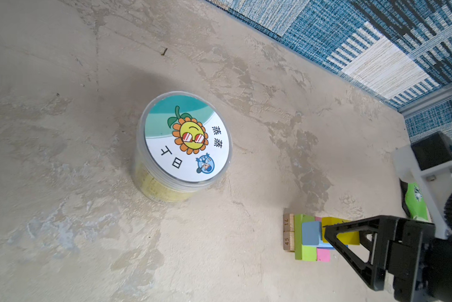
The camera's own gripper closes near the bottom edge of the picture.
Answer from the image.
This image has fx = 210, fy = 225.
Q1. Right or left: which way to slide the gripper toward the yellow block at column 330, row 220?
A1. Right

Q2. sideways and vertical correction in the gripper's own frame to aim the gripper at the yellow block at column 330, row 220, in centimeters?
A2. Right: 12.1 cm, down: 8.1 cm

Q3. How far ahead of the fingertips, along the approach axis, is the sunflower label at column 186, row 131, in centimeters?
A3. Approx. 12.1 cm

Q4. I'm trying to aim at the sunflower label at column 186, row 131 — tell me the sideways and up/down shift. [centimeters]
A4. Left: 4.3 cm, up: 3.8 cm

